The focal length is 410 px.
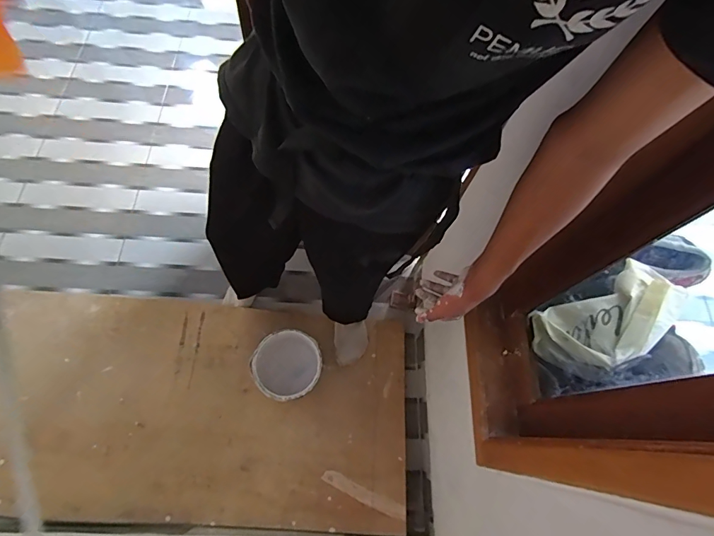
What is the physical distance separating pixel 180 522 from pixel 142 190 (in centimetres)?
115.0

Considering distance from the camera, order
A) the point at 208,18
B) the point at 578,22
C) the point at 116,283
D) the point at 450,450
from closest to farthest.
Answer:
1. the point at 578,22
2. the point at 450,450
3. the point at 116,283
4. the point at 208,18

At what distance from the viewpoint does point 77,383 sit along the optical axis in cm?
127.4

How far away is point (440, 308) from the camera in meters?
0.66

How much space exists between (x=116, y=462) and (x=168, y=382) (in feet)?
0.83

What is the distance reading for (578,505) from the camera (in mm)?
597

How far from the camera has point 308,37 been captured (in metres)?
0.33

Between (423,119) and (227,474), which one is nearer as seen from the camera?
(423,119)

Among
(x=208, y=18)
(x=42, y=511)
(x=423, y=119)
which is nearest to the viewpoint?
(x=423, y=119)

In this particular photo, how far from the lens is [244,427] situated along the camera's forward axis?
4.211ft

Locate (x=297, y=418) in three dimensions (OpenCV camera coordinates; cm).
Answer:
(-18.9, 47.1, 130.4)

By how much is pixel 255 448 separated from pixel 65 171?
131.7 centimetres

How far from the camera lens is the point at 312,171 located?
19.29 inches

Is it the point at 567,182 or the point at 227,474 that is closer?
the point at 567,182

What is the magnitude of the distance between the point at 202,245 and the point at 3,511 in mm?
943

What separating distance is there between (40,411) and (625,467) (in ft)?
4.92

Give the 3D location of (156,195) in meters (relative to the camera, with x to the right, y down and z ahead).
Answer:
(-0.789, -0.287, 1.579)

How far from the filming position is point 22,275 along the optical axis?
1433mm

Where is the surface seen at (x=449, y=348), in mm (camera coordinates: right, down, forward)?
(254, 219, 1129)

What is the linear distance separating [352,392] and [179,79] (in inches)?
63.51

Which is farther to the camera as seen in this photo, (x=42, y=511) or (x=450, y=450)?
(x=42, y=511)

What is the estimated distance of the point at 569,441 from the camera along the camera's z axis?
0.56m

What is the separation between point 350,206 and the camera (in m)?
0.53
